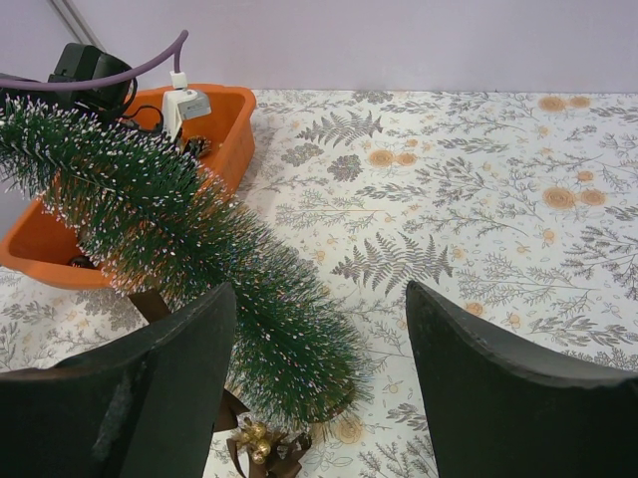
does pixel column 417, row 311 exceed 250 mm in distance from the camera
Write 1 for yes and 0 for no. 0
Which one is more distant from the lens: pixel column 273, row 92 or pixel column 65, row 332? Pixel column 273, row 92.
distance camera pixel column 320, row 312
In millimetres, please. 317 mm.
Say whether pixel column 491, row 262 is located less than 1200 mm from the camera that shot this. Write 1 for yes and 0 for no. 1
Depth of pixel column 548, row 65 from the viewer (millimetres)? 611 mm.
Estimate depth: pixel column 286, row 229. In millimetres, please. 588 mm.
